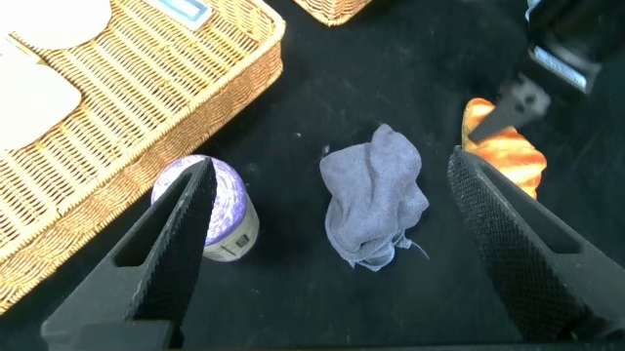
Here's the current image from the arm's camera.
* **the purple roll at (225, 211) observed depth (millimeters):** 203
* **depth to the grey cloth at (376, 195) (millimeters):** 271
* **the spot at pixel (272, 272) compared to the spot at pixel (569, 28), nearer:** spot at pixel (569, 28)
